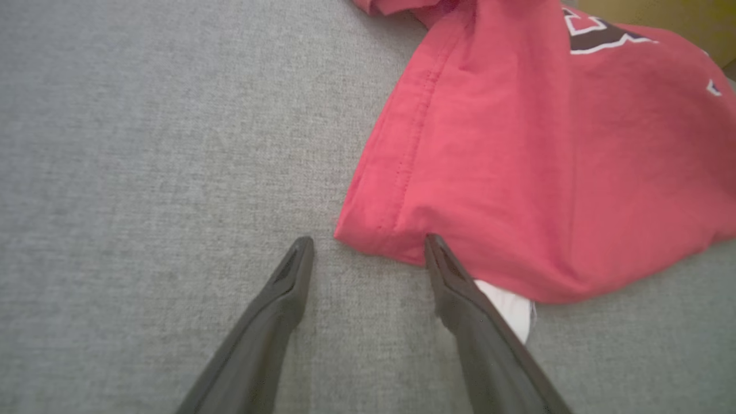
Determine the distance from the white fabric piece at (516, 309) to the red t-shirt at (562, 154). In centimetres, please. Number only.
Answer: 6.7
